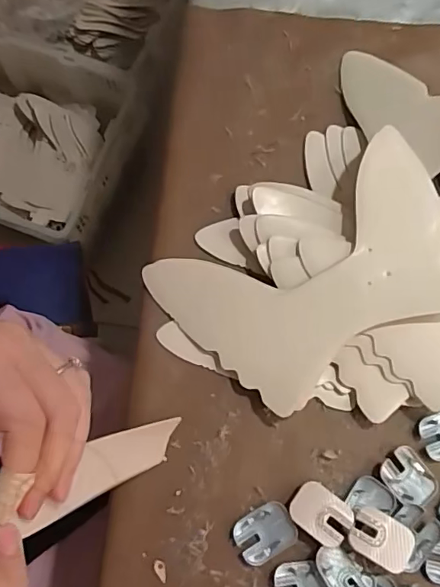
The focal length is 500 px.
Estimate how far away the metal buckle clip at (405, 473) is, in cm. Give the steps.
Endpoints: (386, 457), (426, 505)
True span ≈ 4.3 cm
Span in the image = sqrt((426 - 386)^2 + (505 - 457)^2) = 62 px
Depth = focal length * true span / span in the image = 500 * 4.3 / 62 = 34.7 cm
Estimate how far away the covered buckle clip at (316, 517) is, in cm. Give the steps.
Endpoints: (293, 497), (344, 537)
True span ≈ 4.3 cm
Span in the image = sqrt((344 - 293)^2 + (537 - 497)^2) = 65 px
Depth = focal length * true span / span in the image = 500 * 4.3 / 65 = 33.1 cm
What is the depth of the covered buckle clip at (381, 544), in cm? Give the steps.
Endpoints: (354, 514), (413, 550)
True span ≈ 4.6 cm
Span in the image = sqrt((413 - 354)^2 + (550 - 514)^2) = 69 px
Depth = focal length * true span / span in the image = 500 * 4.6 / 69 = 33.3 cm
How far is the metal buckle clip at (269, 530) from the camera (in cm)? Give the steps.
Endpoints: (235, 545), (289, 515)
True span ≈ 4.1 cm
Span in the image = sqrt((289 - 235)^2 + (545 - 515)^2) = 62 px
Depth = focal length * true span / span in the image = 500 * 4.1 / 62 = 33.1 cm
